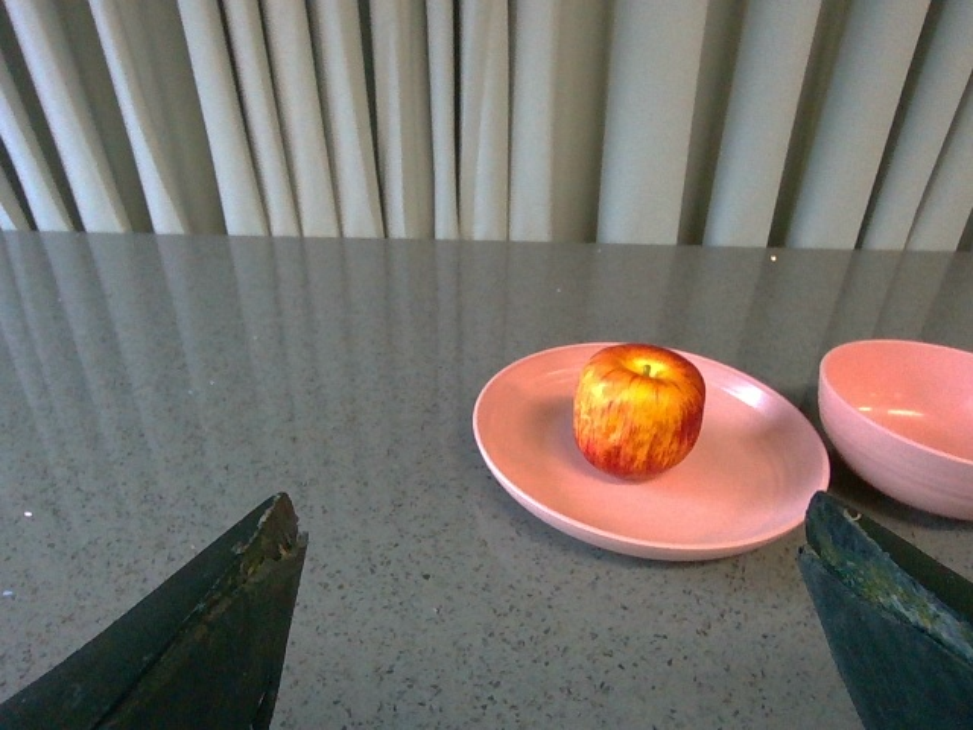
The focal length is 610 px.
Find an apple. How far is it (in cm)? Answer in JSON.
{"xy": [639, 408], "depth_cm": 30.0}
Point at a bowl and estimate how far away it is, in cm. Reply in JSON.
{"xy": [905, 417], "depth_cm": 38.3}
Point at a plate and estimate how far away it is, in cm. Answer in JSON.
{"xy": [730, 495], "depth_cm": 32.6}
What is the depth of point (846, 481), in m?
0.341
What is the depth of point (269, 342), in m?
0.493
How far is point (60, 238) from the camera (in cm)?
74.8
